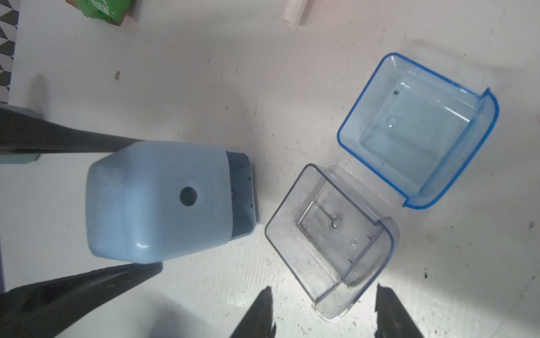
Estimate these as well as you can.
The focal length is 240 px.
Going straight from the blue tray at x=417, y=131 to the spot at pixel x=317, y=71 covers 3 inches.
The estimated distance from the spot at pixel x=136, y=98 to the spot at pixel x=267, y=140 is 7 inches.
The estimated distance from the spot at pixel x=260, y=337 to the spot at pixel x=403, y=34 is 6 inches.
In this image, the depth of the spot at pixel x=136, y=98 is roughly 11 inches.
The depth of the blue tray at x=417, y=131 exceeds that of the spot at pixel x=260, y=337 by 2 inches.
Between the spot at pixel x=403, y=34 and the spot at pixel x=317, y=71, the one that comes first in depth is the spot at pixel x=403, y=34.
